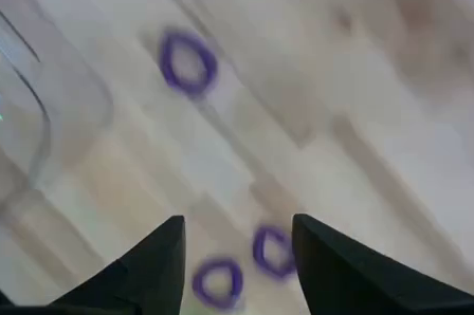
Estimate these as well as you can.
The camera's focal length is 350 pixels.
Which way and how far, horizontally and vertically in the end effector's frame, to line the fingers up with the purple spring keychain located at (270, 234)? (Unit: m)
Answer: Right by 0.040 m, then down by 0.099 m.
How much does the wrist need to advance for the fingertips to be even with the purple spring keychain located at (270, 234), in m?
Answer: Approximately 0.173 m.
